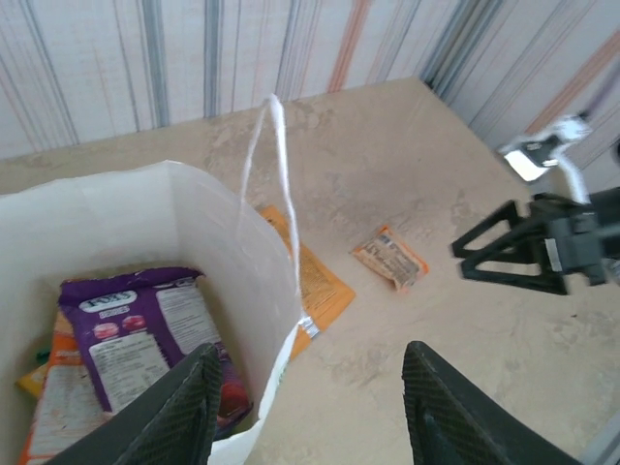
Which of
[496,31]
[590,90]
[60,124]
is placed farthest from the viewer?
[496,31]

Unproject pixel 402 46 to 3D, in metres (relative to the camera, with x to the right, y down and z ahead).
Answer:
(0.199, -0.378, 0.775)

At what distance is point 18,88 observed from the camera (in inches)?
18.06

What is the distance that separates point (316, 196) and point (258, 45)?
254 millimetres

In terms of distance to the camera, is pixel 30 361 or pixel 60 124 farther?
pixel 60 124

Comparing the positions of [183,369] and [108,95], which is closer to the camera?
[183,369]

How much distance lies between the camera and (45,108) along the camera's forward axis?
49.4 cm

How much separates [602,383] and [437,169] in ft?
1.37

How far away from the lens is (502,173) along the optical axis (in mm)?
752

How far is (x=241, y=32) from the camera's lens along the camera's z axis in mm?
558

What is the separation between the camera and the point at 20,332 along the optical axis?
0.31 m

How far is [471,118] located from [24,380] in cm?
91.9

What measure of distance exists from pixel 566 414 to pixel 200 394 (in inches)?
23.42

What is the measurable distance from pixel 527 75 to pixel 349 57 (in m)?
0.36

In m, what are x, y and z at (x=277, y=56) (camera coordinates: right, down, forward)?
(-0.048, -0.290, 0.628)

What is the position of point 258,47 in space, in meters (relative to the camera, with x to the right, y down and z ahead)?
(-0.076, -0.288, 0.595)

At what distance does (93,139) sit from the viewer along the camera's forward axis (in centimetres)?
56.7

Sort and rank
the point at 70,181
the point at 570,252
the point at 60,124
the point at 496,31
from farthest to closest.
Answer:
1. the point at 496,31
2. the point at 60,124
3. the point at 570,252
4. the point at 70,181

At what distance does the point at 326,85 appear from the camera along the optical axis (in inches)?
29.51

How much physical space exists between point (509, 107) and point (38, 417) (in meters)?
0.90

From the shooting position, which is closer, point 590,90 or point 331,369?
point 331,369

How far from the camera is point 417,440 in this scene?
85 millimetres

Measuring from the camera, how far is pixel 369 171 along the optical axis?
2.191 ft
